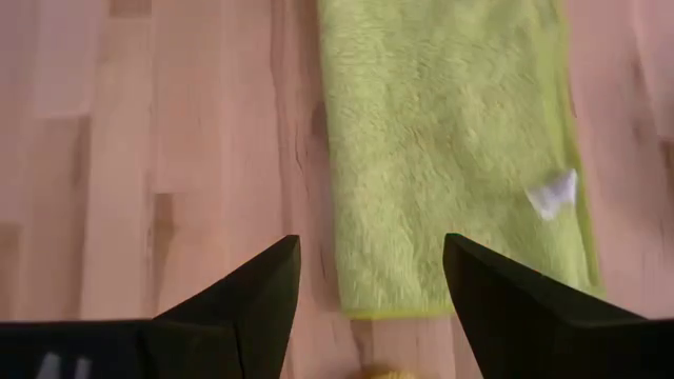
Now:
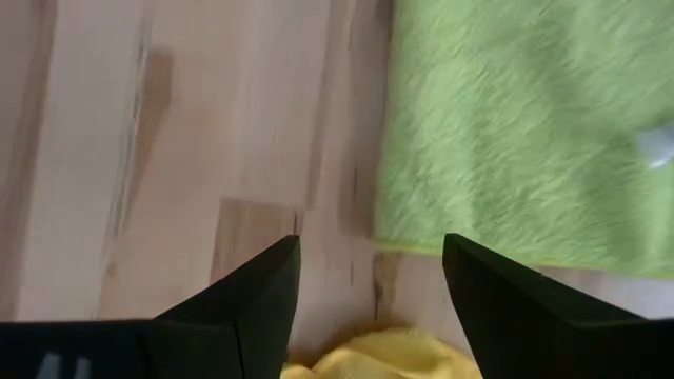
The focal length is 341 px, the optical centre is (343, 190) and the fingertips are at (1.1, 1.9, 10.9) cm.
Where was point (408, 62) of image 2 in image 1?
[342, 171]
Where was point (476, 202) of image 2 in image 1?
[419, 267]
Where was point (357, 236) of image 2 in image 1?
[332, 311]
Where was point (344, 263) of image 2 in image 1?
[327, 333]
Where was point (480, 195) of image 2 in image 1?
[421, 260]
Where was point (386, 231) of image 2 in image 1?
[349, 303]
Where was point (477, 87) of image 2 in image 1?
[402, 177]
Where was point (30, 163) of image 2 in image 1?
[77, 295]
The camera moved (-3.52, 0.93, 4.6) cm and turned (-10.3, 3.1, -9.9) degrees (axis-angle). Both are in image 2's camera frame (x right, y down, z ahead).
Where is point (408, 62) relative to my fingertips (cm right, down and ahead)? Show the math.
Match in image 1: (342, 171)
Lens distortion: small
Without the rotation = (342, 171) rotated by (10.3, -3.1, 9.9) degrees = (332, 107)
Parallax in x = 332 - 408 = -76 px
Pixels from centre = 332 - 343 = -11 px
Depth = (focal length * move right - pixels from centre * move ahead) / parallax = (341 * (-3.52) - (-11) * 4.6) / (-76) = (-1200.32 - (-50.6)) / (-76) = -1149.72 / (-76) = 15.1 cm
Right of the camera = (x - centre x) * depth / focal length = (408 - 343) * 15.1 / 341 = 2.9 cm
Down from the camera = (y - centre y) * depth / focal length = (62 - 190) * 15.1 / 341 = -5.7 cm
From the fingertips = (right, down, depth) - fingertips = (2.9, -5.7, 15.1) - (1.1, 1.9, 10.9) = (1.8, -7.6, 4.2) cm
Would the fingertips close on that exact spot? no
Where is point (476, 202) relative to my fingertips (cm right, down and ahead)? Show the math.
Match in image 1: (419, 267)
Lens distortion: small
Without the rotation = (419, 267) rotated by (10.3, -3.1, 9.9) degrees = (390, 214)
Parallax in x = 390 - 476 = -86 px
Pixels from centre = 390 - 343 = 47 px
Depth = (focal length * move right - pixels from centre * move ahead) / parallax = (341 * (-3.52) - 47 * 4.6) / (-86) = (-1200.32 - 216.2) / (-86) = -1416.52 / (-86) = 16.5 cm
Right of the camera = (x - centre x) * depth / focal length = (476 - 343) * 16.5 / 341 = 6.4 cm
Down from the camera = (y - centre y) * depth / focal length = (202 - 190) * 16.5 / 341 = 0.6 cm
From the fingertips = (right, down, depth) - fingertips = (6.4, 0.6, 16.5) - (1.1, 1.9, 10.9) = (5.3, -1.3, 5.6) cm
Would the fingertips close on that exact spot? no
